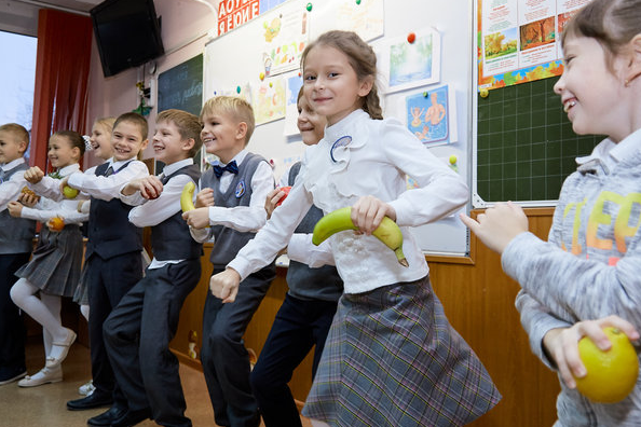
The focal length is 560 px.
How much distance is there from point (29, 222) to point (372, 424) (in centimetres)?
315

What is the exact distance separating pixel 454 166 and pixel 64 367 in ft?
10.2

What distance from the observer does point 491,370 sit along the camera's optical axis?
193 cm

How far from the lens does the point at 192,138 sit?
2.59 m

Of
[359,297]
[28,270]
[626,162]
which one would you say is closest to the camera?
[626,162]

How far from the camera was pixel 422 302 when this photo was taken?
1307 mm

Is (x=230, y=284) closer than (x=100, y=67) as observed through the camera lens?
Yes

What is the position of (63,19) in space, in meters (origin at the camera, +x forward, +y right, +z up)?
(5.83, -2.65, 2.00)

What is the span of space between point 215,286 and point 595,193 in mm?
842

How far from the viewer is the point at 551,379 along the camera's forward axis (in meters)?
1.75

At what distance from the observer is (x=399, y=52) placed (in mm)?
2318

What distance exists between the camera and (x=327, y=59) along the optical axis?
144cm

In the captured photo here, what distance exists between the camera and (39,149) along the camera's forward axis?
553 centimetres

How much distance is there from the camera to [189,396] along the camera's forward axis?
3.16 metres

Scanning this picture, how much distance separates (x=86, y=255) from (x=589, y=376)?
257cm

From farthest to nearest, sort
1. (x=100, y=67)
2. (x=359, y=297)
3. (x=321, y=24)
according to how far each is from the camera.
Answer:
(x=100, y=67)
(x=321, y=24)
(x=359, y=297)

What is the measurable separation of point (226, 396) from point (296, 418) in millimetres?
384

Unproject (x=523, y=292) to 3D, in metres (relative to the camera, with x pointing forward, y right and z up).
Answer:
(0.88, 0.32, -0.12)

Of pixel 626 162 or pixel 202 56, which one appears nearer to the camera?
pixel 626 162

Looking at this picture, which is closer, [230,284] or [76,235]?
[230,284]

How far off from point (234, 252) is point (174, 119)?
727 mm

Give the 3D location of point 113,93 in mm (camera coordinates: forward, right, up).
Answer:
(5477, -1996, 1166)

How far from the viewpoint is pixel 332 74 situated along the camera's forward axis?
56.8 inches
